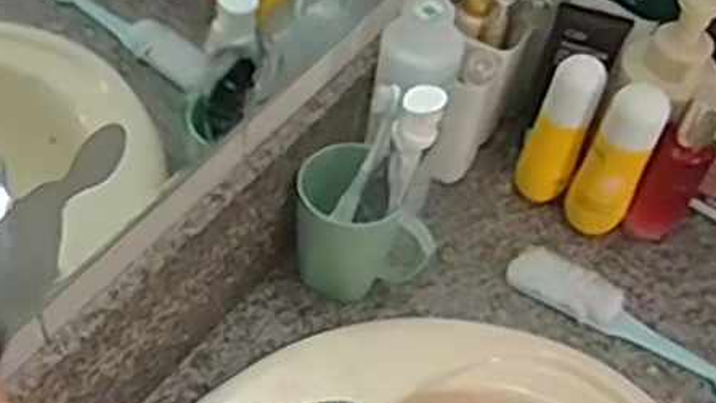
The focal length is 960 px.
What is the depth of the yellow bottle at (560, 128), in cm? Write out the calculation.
Edge pixels: (588, 54), (530, 203)
Real span ≈ 13.5 cm
Span in the image = √((588 - 530)² + (203 - 54)²) = 160 px
Distance = focal length · real span / span in the image = 960 · 13.5 / 160 = 81.0 cm
